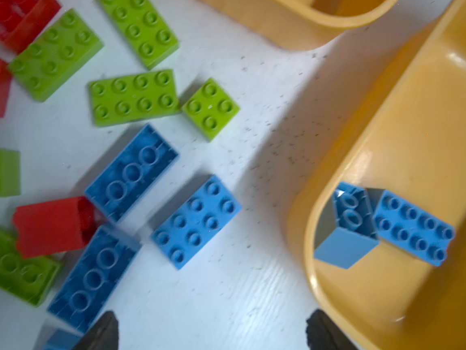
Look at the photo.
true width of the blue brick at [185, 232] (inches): 1.2
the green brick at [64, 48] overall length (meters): 0.062
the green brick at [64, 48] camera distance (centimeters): 20.0
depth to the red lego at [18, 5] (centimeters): 19.3
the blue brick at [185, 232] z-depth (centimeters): 19.6
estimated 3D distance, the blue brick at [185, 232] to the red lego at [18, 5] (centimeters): 19.1
